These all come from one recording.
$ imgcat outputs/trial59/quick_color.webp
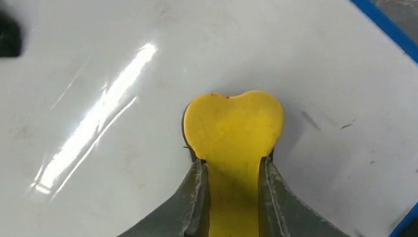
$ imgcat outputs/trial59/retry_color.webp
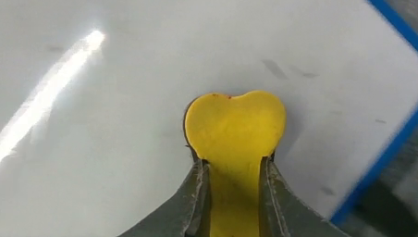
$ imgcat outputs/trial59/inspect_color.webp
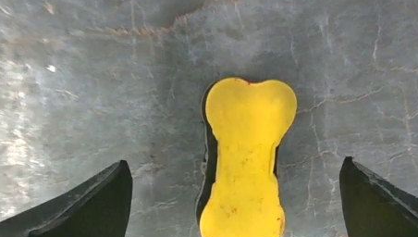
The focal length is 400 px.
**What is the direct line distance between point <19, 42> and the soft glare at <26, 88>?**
Roughly 1.8 cm.

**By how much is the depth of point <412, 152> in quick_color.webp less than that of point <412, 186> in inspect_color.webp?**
3.3 cm.

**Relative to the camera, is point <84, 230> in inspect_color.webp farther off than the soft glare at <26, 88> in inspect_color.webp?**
Nope.

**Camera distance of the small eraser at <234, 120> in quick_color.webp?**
Roughly 14.4 cm.

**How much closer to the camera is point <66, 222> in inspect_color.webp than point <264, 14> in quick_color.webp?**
6.5 cm.

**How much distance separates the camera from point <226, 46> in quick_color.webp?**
Roughly 16.1 cm.

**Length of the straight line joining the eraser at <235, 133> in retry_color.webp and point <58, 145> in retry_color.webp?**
Roughly 6.7 cm.

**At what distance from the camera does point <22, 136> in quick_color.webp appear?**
Roughly 16.6 cm.

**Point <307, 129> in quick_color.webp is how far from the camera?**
Roughly 16.1 cm.

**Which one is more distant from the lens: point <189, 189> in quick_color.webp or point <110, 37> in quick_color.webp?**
Point <110, 37> in quick_color.webp.

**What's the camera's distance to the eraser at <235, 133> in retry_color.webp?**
Roughly 14.4 cm.

